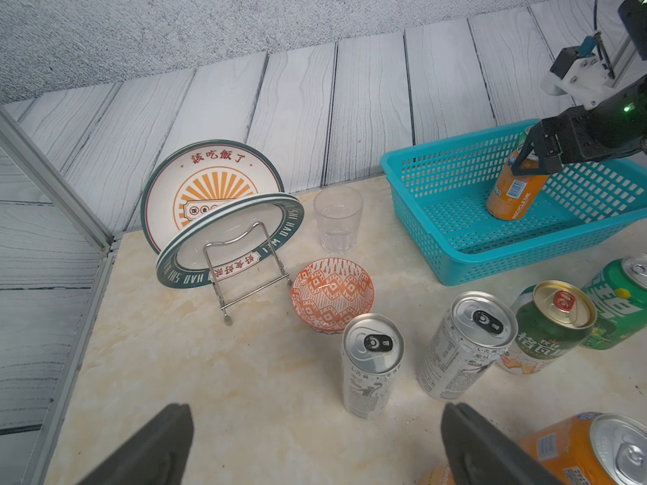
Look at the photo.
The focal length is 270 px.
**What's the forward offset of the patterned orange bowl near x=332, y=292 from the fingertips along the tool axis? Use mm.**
Something like 291 millimetres.

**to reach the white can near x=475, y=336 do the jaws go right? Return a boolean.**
true

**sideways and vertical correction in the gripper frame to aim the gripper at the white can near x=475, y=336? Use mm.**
To line the gripper up with the white can near x=475, y=336 in its own frame, it should move 143 millimetres right and 74 millimetres down.

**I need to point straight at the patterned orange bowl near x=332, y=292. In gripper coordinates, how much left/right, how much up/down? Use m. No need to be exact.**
Move the gripper 0.04 metres right and 0.15 metres down.

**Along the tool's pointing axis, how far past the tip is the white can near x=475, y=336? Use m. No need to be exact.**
Something like 0.12 metres.

